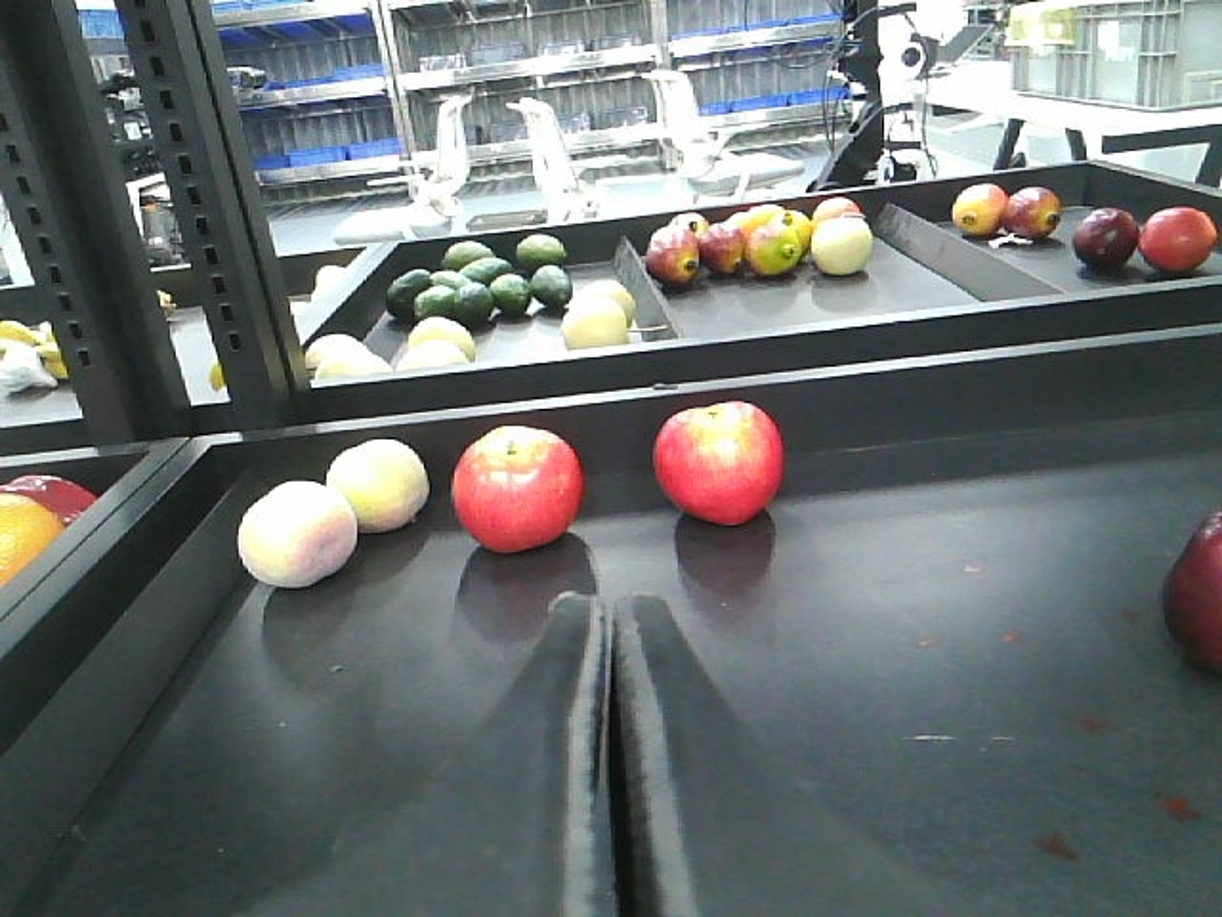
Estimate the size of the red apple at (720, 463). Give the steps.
True size ≈ 9.6 cm
Edges: (653, 463), (781, 463)
Size in pixels = 781 − 653 = 128 px
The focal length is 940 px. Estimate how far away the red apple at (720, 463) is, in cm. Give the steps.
Depth = focal length × true size ÷ size in pixels = 940 × 9.6 ÷ 128 = 70.5 cm
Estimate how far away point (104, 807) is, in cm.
51.8
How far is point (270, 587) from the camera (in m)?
0.719
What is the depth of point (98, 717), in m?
0.570
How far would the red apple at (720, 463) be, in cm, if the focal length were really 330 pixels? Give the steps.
Depth = focal length × true size ÷ size in pixels = 330 × 9.6 ÷ 128 = 24.8 cm
